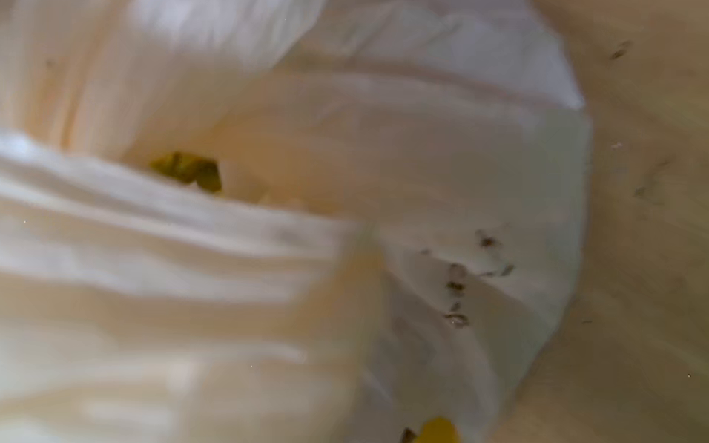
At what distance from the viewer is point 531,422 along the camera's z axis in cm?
25.0

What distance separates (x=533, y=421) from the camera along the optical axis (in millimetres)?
250

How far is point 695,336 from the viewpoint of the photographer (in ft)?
0.861

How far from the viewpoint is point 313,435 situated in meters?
0.096

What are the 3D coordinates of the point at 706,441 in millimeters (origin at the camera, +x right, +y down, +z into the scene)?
(147, 87, 249)

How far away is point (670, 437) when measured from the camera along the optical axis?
249 millimetres

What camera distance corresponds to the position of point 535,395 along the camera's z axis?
0.832 ft

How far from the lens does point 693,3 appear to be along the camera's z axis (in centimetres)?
32.0

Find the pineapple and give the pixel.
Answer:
(189, 170)

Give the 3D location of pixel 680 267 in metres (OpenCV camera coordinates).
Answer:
(0.152, 0.019, 0.272)

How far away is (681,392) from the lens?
25.5cm

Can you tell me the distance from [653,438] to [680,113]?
15.7 cm
